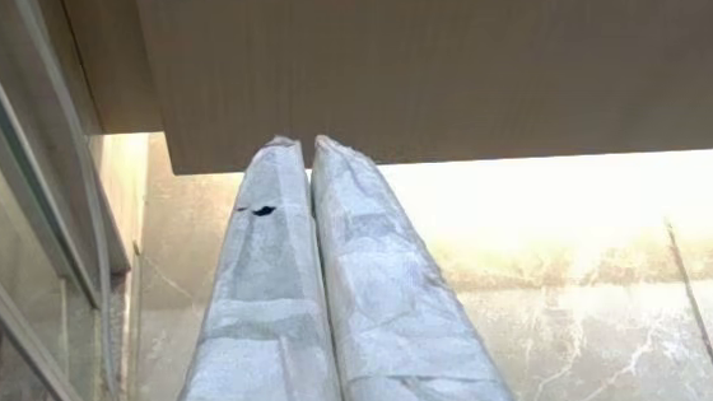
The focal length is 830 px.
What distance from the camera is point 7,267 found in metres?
0.45

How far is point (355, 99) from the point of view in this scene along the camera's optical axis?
1.904ft

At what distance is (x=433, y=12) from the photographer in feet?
1.70

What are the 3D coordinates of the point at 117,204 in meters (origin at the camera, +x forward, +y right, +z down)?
(0.650, -0.194, 0.002)

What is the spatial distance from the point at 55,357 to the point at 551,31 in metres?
0.39

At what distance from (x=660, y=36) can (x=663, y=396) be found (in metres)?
0.30

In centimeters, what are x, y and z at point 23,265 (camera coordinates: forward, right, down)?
(48.8, -20.6, 3.9)

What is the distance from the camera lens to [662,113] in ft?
2.04

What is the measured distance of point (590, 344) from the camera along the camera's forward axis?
70.5 centimetres

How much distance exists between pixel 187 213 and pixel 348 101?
0.801 ft

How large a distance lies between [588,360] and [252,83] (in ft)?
1.18

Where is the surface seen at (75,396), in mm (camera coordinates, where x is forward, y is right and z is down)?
(576, -204, 142)

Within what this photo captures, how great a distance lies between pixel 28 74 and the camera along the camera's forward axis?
473mm

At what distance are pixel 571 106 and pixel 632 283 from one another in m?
0.20

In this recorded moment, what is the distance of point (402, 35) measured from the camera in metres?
0.53

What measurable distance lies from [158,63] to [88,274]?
0.19 metres

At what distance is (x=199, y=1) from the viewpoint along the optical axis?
0.50 meters

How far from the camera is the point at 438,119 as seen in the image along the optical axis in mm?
604
